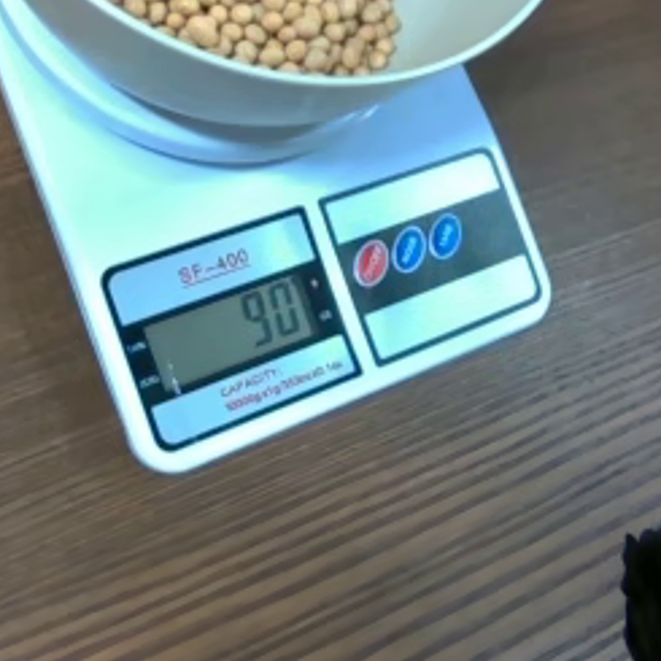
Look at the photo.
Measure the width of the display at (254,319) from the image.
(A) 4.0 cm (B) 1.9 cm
(B) 1.9 cm
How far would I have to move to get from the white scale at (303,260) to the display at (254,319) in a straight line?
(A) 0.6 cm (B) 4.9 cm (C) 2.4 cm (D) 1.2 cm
(C) 2.4 cm
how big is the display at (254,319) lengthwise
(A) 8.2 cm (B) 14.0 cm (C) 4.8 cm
(C) 4.8 cm
